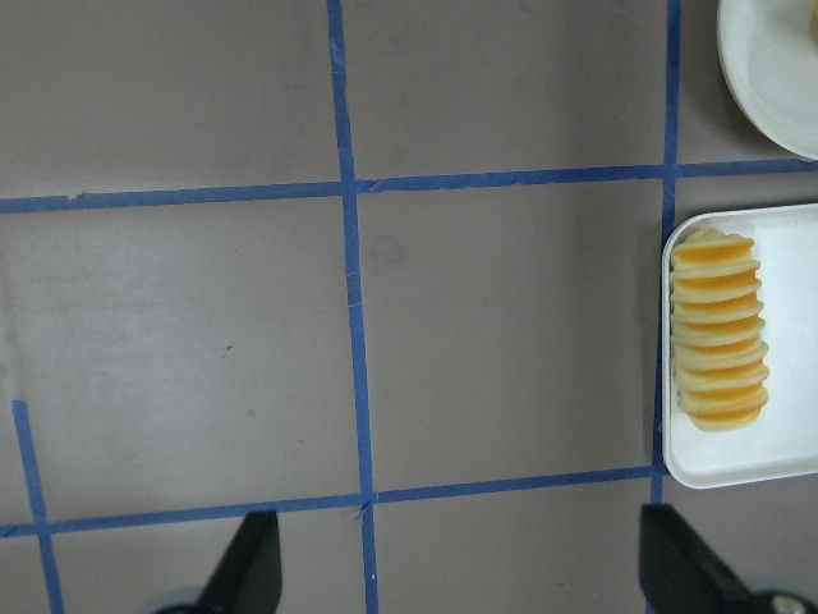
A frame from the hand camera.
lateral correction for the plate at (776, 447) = Right.
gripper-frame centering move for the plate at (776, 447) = 29.0cm to the right, 9.5cm down.
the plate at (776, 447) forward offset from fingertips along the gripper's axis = 32.5cm.
